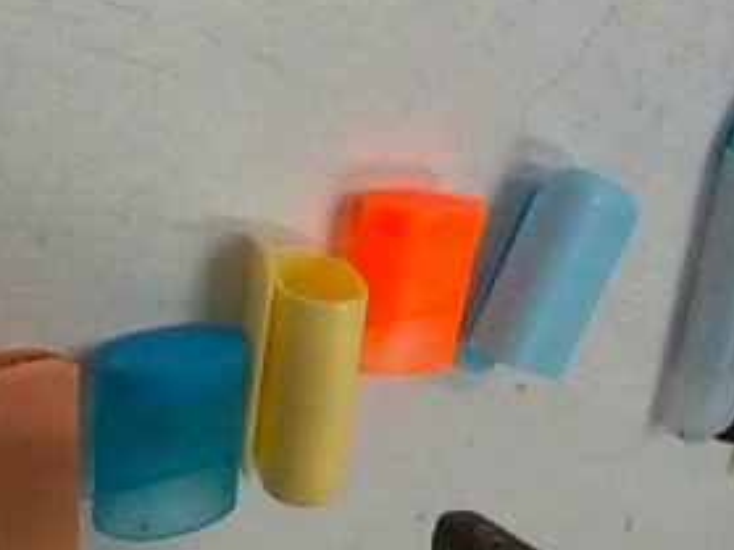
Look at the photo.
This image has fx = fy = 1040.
Tell me the distance between the camera and the surface at (356, 80). Reply in plain English.
18.0 cm or so.
the depth at the surface at (235, 127)? Reply in plain English.
The surface at (235, 127) sits about 16.5 cm away.
Give me the depth of the surface at (424, 490). Reply in plain English.
It's 23.4 cm away.
Compared with the surface at (303, 14), is the surface at (698, 196) closer to the camera? Answer yes or no.
No
How much distance separates the camera from the surface at (151, 64)? Reply in plain English.
The depth is 15.1 cm.
Let me know the depth of the surface at (96, 135). Reply in plain English.
Approximately 14.8 cm.
How far apart, point to point, are the surface at (151, 64) and the surface at (303, 14)? Reply in plain English.
Looks like 2.8 cm.
